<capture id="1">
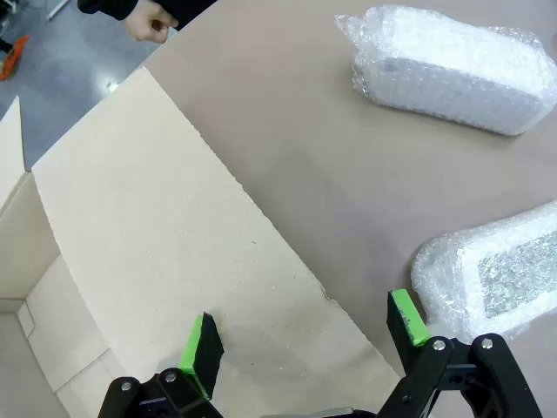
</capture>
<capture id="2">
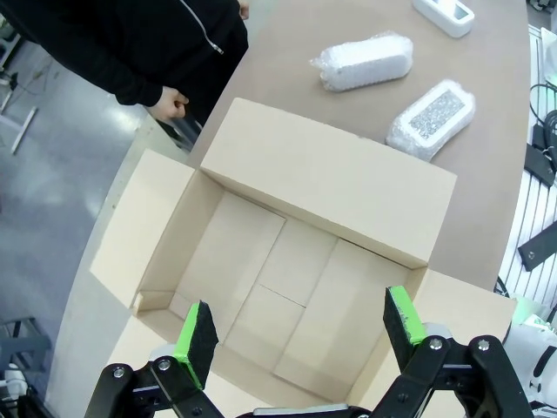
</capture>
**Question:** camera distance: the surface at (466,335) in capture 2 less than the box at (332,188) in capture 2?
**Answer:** Yes.

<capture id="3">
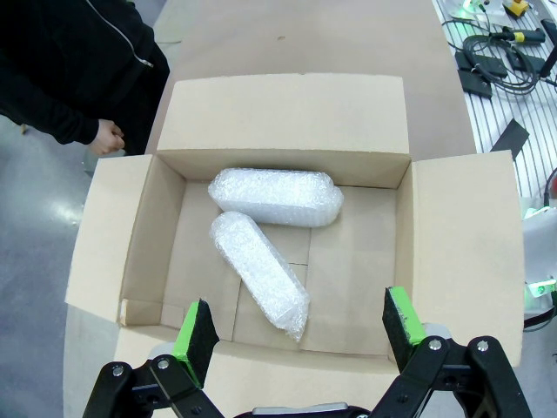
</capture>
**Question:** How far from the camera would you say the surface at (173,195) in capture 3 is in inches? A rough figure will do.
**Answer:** Approximately 19 inches.

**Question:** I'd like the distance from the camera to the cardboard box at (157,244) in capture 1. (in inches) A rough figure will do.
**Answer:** Approximately 6 inches.

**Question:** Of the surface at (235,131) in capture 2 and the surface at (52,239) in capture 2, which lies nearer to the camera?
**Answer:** The surface at (235,131) in capture 2.

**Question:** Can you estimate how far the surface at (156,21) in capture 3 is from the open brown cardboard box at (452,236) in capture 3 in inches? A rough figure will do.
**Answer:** Approximately 104 inches.

